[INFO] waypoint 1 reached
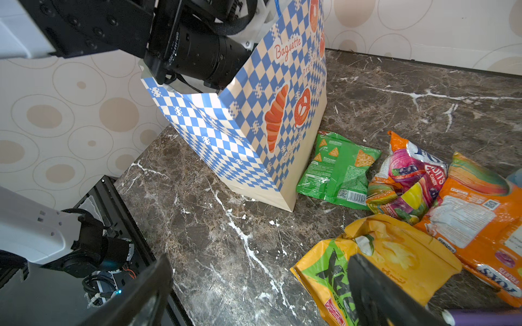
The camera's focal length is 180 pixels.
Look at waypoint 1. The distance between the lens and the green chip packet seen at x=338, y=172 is 0.325 metres.
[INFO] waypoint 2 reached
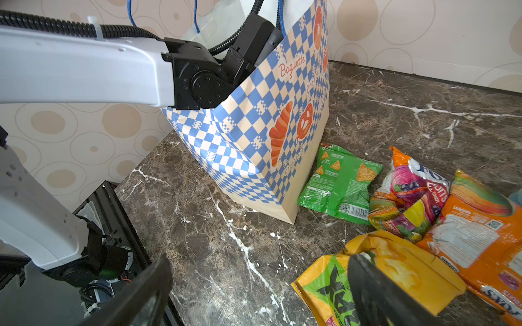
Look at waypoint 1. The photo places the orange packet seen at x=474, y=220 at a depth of 0.244 metres.
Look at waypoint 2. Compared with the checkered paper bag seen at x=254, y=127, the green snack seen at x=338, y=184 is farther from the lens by 0.144 metres.
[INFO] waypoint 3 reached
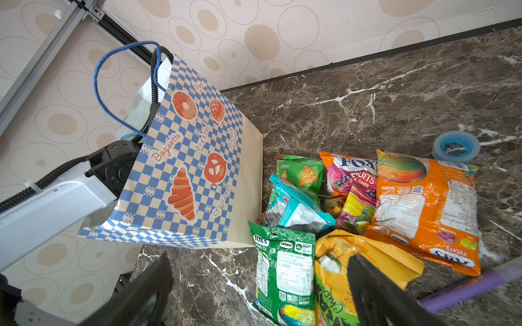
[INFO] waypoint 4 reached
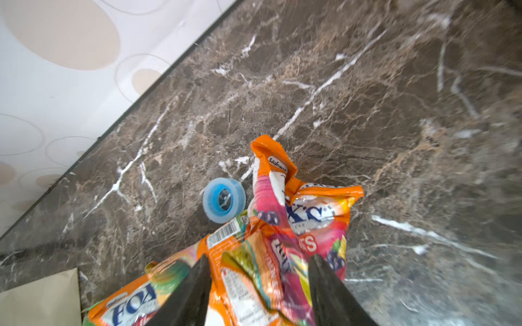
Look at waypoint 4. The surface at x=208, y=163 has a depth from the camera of 0.246 metres.
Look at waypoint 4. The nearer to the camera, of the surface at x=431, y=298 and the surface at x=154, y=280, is the surface at x=431, y=298.
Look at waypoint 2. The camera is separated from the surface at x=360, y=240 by 0.264 metres.
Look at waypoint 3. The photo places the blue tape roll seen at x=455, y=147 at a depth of 0.280 metres.
